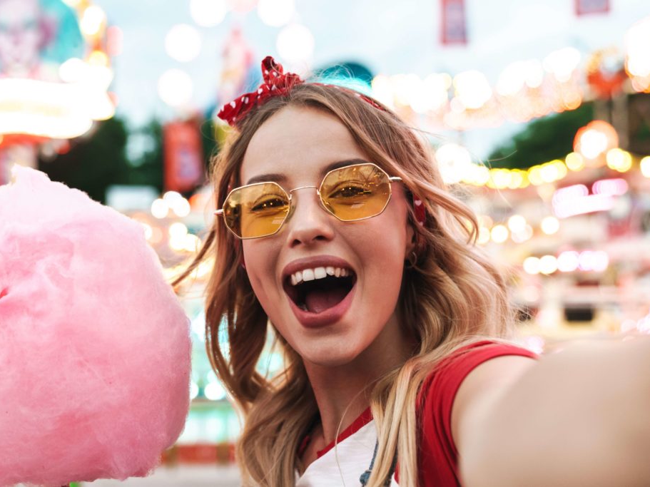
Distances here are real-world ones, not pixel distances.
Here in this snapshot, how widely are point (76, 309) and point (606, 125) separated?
1431cm

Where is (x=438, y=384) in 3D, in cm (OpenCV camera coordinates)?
(20, 25, 127)

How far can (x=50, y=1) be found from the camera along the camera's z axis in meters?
10.1

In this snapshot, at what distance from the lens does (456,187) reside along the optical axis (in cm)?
215

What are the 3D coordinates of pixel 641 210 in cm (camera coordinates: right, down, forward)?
(625, -65, 1395)

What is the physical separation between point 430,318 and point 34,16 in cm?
1017

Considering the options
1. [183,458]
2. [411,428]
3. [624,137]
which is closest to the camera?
[411,428]

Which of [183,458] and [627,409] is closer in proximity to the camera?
[627,409]

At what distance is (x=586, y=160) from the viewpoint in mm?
13829

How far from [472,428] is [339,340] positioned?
563 millimetres

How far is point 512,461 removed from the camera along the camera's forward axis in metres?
0.85

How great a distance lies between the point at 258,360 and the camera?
7.32ft

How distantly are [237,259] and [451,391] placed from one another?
98 centimetres

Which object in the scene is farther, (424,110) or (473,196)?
(424,110)

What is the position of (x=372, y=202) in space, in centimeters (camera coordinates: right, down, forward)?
(11, -9, 160)

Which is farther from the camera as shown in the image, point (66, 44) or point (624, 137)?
point (624, 137)

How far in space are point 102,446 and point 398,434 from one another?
597 mm

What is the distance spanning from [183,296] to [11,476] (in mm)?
973

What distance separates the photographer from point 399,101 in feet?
49.4

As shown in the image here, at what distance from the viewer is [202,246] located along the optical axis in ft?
7.14

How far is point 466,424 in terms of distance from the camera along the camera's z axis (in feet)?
3.54

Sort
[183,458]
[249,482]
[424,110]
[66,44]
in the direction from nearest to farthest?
1. [249,482]
2. [183,458]
3. [66,44]
4. [424,110]

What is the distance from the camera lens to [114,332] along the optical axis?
142cm
